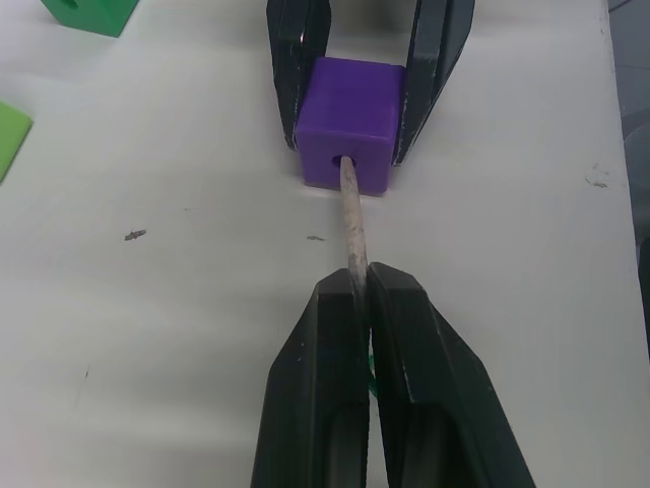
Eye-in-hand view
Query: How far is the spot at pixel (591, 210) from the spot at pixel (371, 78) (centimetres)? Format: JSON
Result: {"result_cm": 8.4}
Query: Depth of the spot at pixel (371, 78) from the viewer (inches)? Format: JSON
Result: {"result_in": 4.6}
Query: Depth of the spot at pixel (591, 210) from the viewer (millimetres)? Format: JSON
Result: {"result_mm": 131}
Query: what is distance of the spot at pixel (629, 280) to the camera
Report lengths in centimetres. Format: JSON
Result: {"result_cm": 12.2}
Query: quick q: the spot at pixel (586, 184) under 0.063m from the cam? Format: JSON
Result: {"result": false}
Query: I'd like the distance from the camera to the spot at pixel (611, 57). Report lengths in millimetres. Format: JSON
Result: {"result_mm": 151}
